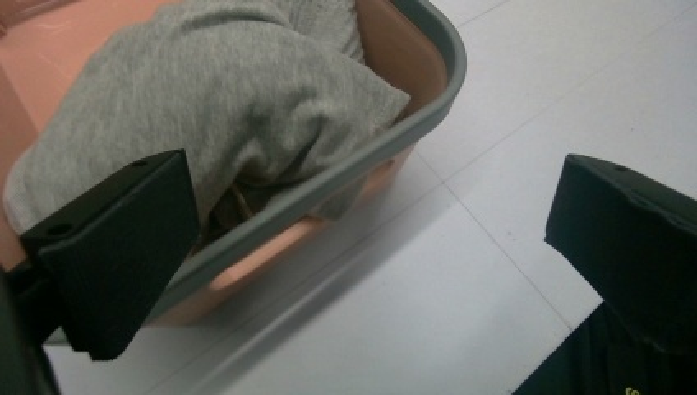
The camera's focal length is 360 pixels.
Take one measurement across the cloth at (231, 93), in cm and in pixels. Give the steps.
Physical size ≈ 15.8 cm
Edges: (8, 183), (360, 42)
Size in the image = √((360 - 8)² + (183 - 42)²) = 379 px
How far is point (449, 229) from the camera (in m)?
0.21
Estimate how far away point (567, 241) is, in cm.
8.2
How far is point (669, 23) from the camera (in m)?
0.29
